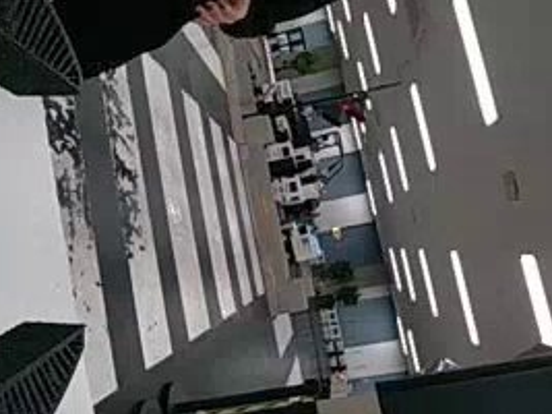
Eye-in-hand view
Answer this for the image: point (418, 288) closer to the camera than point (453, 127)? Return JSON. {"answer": false}
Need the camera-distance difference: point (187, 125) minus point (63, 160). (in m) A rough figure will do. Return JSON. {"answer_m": 2.2}
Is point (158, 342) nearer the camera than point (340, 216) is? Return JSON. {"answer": true}
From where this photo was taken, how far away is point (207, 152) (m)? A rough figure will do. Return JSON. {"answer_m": 4.8}
